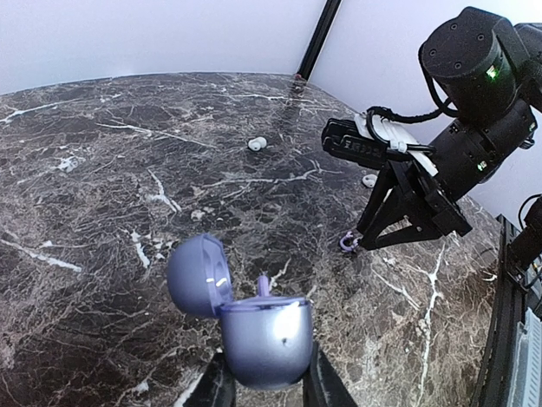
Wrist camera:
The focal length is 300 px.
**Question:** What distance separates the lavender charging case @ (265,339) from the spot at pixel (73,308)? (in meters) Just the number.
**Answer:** 0.170

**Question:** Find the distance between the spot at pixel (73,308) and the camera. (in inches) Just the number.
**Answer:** 6.7

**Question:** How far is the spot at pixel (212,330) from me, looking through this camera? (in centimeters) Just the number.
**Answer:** 20.0

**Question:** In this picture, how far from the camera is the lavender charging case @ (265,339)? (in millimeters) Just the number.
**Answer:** 76

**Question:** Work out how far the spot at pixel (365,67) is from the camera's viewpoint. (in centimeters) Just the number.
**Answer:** 77.8

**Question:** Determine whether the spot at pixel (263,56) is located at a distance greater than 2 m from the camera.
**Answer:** nope

